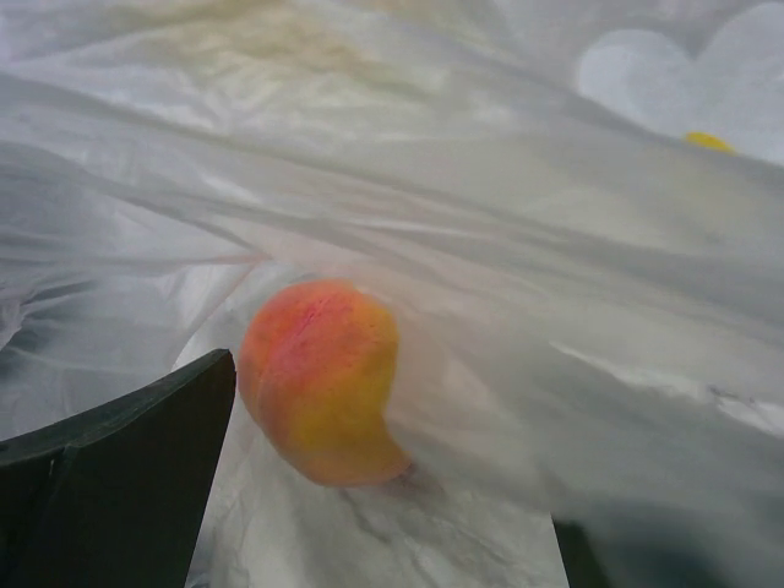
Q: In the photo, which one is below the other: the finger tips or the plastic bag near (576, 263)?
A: The finger tips appear below the plastic bag near (576, 263) in the photo.
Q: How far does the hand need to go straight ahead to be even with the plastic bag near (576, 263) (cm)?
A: Around 5.9cm to go.
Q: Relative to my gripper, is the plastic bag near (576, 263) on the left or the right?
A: Pretty sure it's right.
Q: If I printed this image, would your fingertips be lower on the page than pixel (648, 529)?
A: No.
